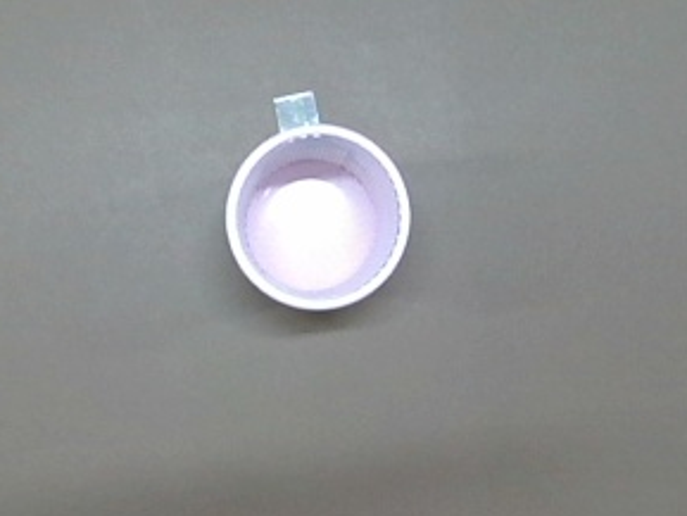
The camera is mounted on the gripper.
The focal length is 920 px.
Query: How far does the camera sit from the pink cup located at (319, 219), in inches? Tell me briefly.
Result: From the viewpoint of this photo, the pink cup located at (319, 219) is 21.1 in away.
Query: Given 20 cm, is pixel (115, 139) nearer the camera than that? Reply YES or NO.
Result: NO
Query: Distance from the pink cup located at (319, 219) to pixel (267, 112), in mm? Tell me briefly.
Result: The distance separating pixel (267, 112) and the pink cup located at (319, 219) is roughly 71 mm.
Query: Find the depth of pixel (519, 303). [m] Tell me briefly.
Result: The depth of pixel (519, 303) is 0.560 m.
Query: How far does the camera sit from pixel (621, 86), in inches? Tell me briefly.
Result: The distance between the lens and pixel (621, 86) is 22.2 in.
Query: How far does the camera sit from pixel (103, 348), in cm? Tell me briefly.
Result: The z-distance from the camera to pixel (103, 348) is 54.1 cm.
